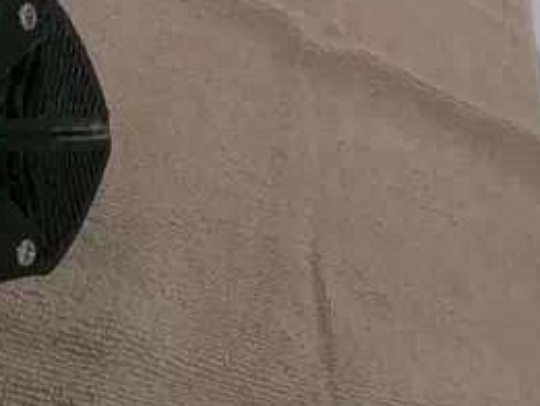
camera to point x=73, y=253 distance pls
264 mm.
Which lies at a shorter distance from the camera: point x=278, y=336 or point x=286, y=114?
Point x=278, y=336.
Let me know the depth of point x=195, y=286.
279 mm.
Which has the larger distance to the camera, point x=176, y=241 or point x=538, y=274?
Point x=538, y=274.
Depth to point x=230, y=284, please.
287 mm.
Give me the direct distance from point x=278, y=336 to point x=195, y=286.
33 mm.
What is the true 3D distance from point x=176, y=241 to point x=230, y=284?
24 mm.
